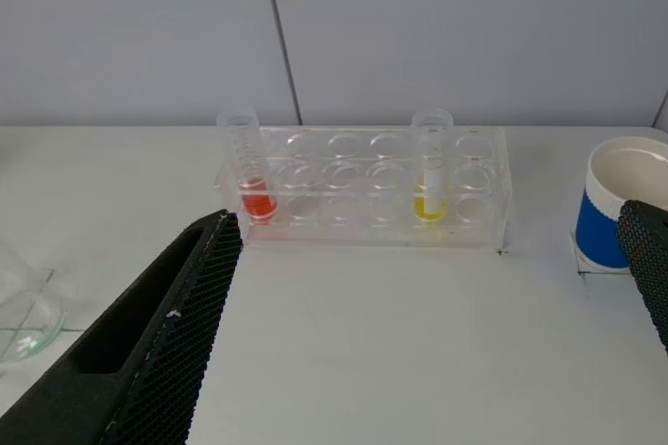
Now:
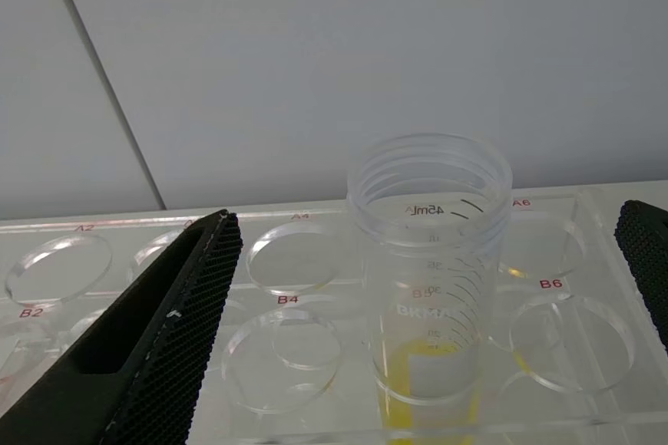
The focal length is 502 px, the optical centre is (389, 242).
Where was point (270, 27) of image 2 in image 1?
[373, 39]
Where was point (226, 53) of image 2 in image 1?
[351, 49]
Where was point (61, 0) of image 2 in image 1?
[279, 23]
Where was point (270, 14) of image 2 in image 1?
[374, 33]
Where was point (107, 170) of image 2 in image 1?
[280, 102]
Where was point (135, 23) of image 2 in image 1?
[310, 34]
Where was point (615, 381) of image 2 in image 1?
[511, 210]
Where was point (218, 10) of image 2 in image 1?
[350, 31]
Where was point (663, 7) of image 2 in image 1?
[566, 39]
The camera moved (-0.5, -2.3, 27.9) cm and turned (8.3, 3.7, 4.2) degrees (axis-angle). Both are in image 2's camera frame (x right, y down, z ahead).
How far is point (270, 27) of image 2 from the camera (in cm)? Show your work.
Same point in image 1: (373, 39)
Lens distortion: small
With the camera's turn undone = (373, 39) rotated by (-8.3, -3.7, -4.2) degrees = (330, 121)
Shift in y = 121 - 27 = 94 px
Pixels from centre = 121 - 242 = -121 px
Depth = (focal length · move down - pixels from centre · move ahead) / shift = (502 · (-2.3) - (-121) · 27.9) / 94 = (-1154.6 - (-3375.9)) / 94 = 2221.3 / 94 = 23.6 cm
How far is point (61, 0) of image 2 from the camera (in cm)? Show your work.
Same point in image 1: (279, 23)
Lens distortion: small
With the camera's turn undone = (279, 23) rotated by (-8.3, -3.7, -4.2) degrees = (238, 111)
Shift in x = 238 - 61 = 177 px
Pixels from centre = 238 - 389 = -151 px
Depth = (focal length · move right - pixels from centre · move ahead) / shift = (502 · (-0.5) - (-151) · 27.9) / 177 = (-251 - (-4212.9)) / 177 = 3961.9 / 177 = 22.4 cm
